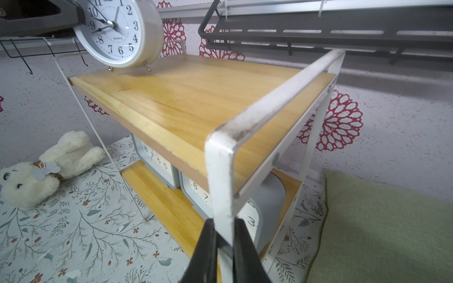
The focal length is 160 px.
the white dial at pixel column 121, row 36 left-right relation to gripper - left
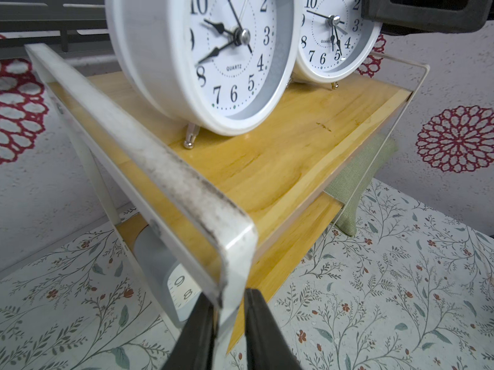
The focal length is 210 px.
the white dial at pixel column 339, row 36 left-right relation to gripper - right
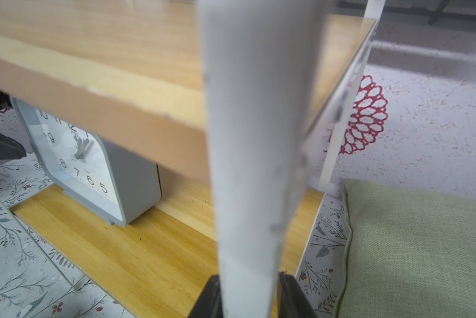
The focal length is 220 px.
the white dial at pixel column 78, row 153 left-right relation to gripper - left
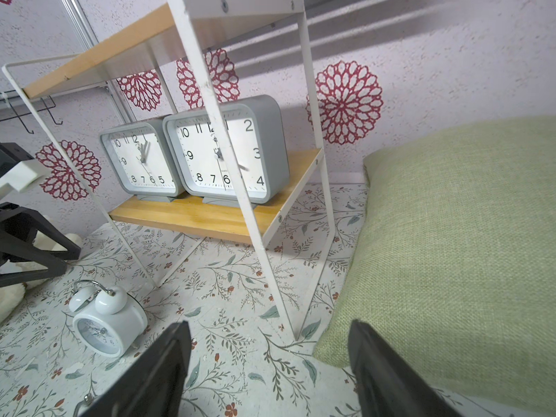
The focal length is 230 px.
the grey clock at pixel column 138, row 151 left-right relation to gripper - left
